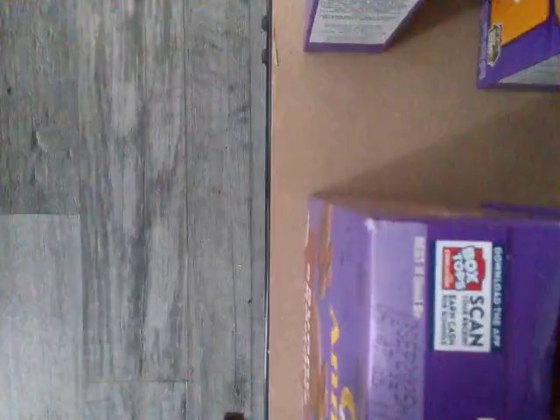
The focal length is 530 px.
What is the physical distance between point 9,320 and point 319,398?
0.914ft

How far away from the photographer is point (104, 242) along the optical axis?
38.6 centimetres

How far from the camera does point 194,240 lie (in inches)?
15.28

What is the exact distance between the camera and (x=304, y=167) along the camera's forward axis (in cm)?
31.9

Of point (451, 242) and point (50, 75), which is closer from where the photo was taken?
point (451, 242)

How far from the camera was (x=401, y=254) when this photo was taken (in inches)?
4.66

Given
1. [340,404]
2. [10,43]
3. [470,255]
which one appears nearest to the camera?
[470,255]

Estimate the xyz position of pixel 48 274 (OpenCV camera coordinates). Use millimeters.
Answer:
(-174, 40, 386)

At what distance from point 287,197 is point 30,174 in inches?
7.67

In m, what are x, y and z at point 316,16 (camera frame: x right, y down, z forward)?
(0.013, -0.094, 0.246)

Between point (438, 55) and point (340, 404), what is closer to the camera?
point (340, 404)

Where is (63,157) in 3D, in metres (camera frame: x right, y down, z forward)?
(-0.161, -0.044, 0.380)

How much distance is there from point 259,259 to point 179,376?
0.347ft

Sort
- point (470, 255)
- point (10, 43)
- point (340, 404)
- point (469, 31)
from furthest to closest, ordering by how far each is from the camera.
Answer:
point (10, 43) → point (469, 31) → point (340, 404) → point (470, 255)

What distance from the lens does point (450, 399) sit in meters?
0.119

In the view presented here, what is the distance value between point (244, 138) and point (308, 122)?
80 millimetres

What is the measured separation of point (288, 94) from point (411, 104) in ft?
0.243

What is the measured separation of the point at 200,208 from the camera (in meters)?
0.387

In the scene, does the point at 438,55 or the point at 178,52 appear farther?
the point at 178,52

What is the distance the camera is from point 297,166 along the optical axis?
1.046ft

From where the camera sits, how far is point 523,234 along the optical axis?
119 millimetres

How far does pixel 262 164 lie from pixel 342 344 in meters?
0.243

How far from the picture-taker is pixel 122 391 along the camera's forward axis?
394 mm
